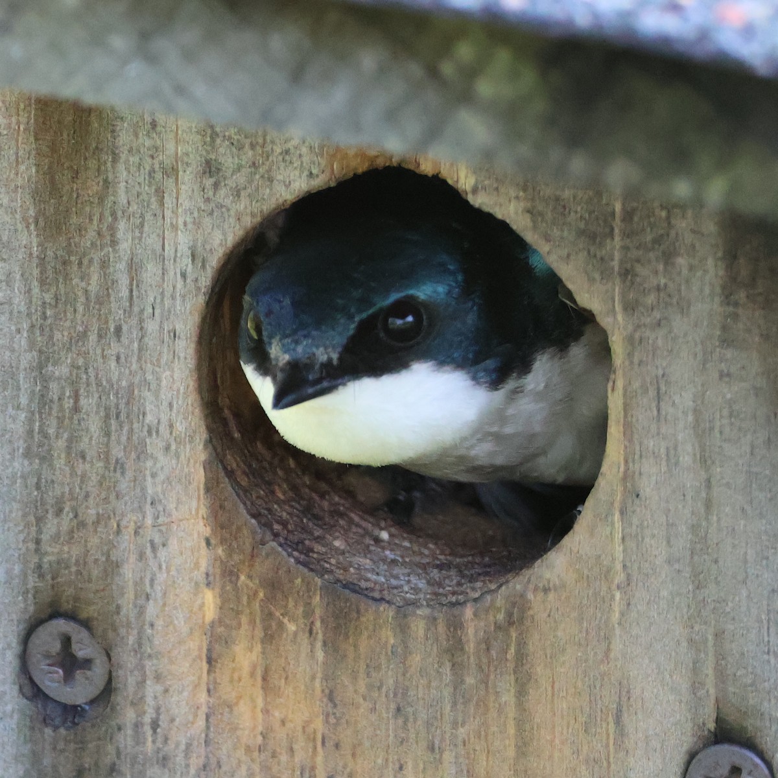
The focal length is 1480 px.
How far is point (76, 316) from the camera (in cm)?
12.9
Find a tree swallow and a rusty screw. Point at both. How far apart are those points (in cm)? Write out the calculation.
Tree swallow: pixel (423, 338), depth ≈ 13.7 cm
Rusty screw: pixel (67, 661), depth ≈ 13.4 cm
Gap in the image plane ≈ 4.4 cm
Depth gap = 13.7 - 13.4 = 0.3 cm
Distance = √(gap in the image plane² + depth gap²) = √(4.4² + 0.3²) = 4.4 cm
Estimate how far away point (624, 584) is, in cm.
11.7
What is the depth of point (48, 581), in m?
0.133
